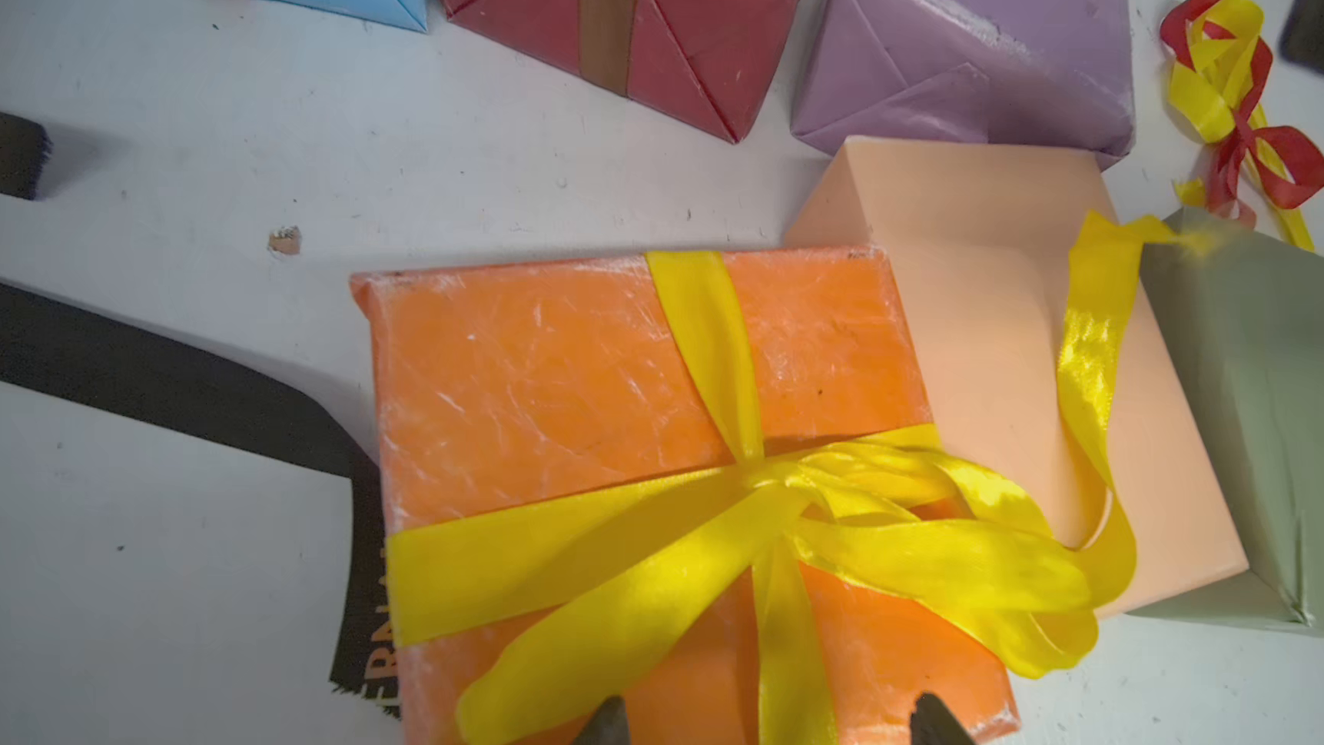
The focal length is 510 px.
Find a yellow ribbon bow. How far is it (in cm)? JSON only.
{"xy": [630, 554], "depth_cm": 11.1}
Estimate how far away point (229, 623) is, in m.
0.15
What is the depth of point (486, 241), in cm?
20.2
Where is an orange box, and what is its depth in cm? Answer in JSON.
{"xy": [538, 397], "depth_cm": 11.7}
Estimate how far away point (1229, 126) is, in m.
0.37
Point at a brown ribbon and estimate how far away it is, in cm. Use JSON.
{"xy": [604, 0], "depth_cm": 19.6}
